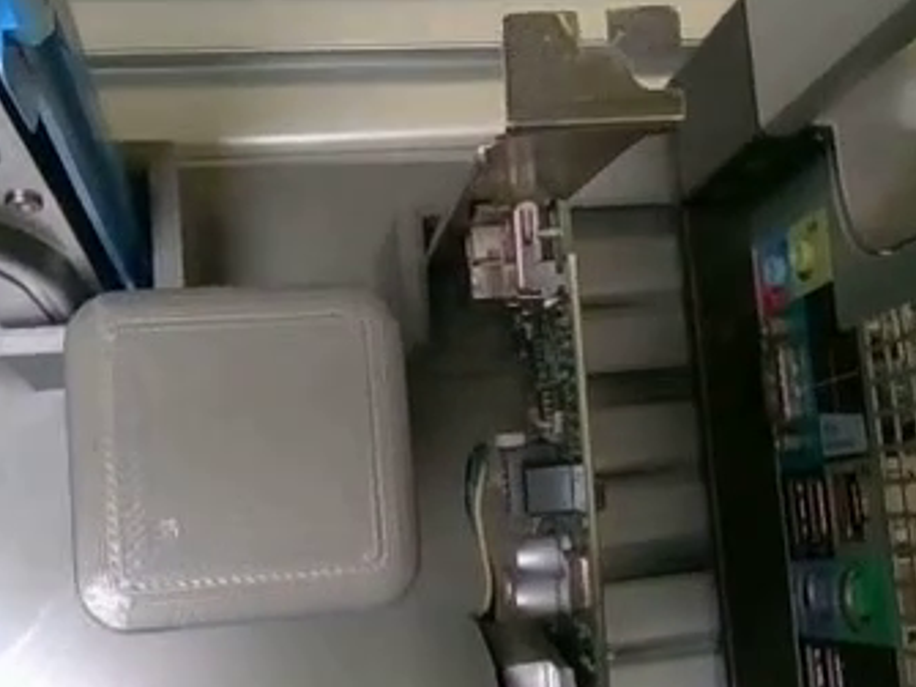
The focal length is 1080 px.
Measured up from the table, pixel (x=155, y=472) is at 14 cm.
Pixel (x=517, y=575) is 7 cm above the table.
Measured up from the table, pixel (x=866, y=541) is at 5 cm.
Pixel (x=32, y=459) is 0 cm above the table.
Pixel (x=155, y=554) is 14 cm above the table.
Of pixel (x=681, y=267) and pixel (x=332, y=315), pixel (x=681, y=267) is lower.
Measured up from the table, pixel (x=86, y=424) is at 14 cm.
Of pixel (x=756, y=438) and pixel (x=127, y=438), pixel (x=127, y=438) is higher.
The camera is 23 cm above the table.
